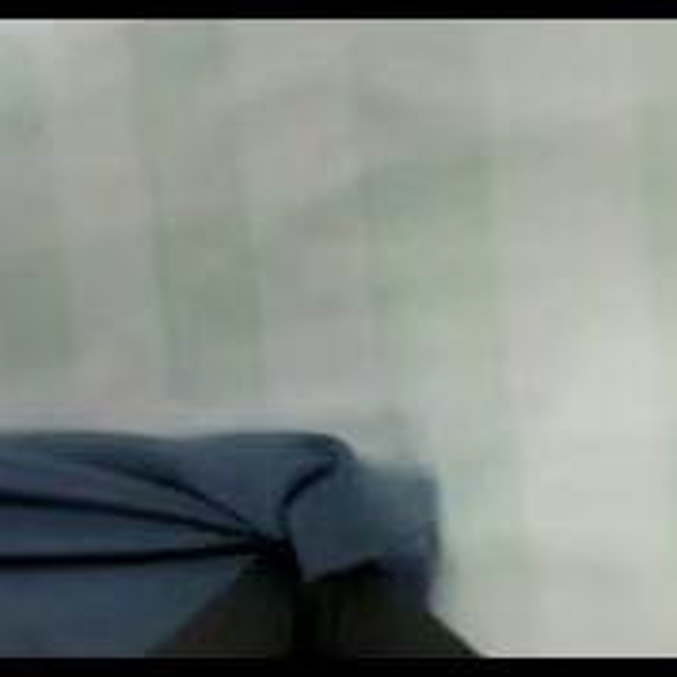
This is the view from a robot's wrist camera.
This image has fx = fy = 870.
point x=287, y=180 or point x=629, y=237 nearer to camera Point x=629, y=237
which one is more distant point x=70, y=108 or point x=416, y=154 Point x=70, y=108
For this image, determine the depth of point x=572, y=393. About 24.3 cm
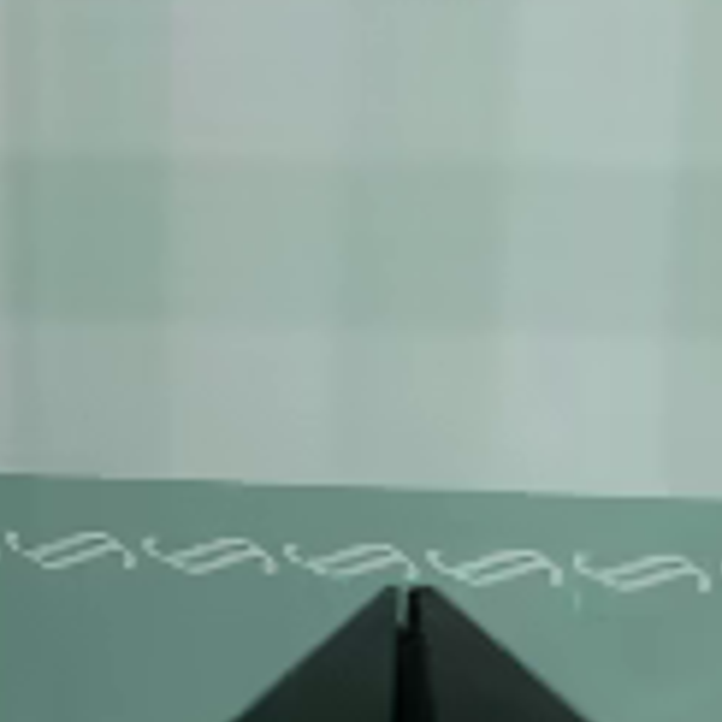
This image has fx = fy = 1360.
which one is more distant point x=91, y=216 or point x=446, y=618 Point x=91, y=216
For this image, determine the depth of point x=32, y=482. About 35.1 cm
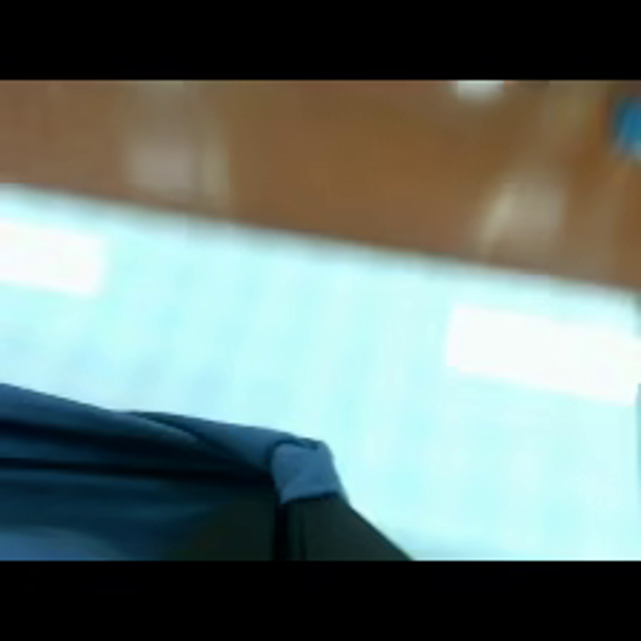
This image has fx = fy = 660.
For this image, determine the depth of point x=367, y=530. About 14.7 cm
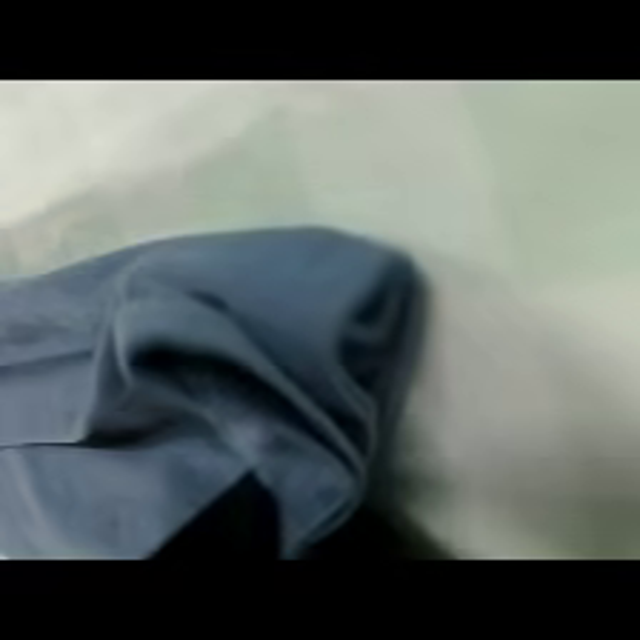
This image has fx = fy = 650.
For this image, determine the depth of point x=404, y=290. About 13.2 cm
